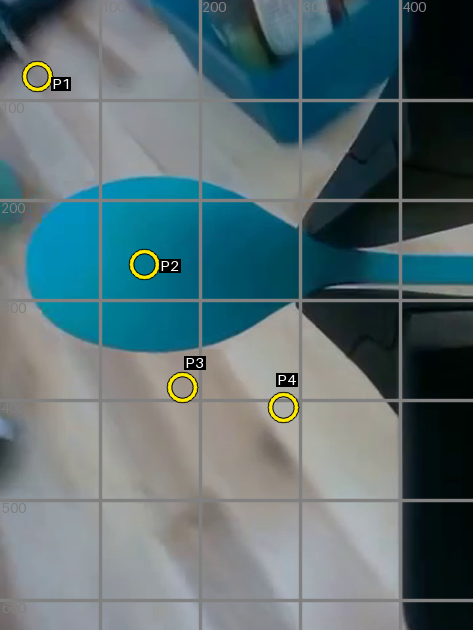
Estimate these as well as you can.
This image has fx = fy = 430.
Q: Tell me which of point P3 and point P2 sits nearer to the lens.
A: point P2
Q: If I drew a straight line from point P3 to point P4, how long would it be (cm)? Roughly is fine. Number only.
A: 6
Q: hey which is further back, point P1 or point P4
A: point P1
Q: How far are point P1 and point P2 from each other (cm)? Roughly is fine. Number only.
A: 49
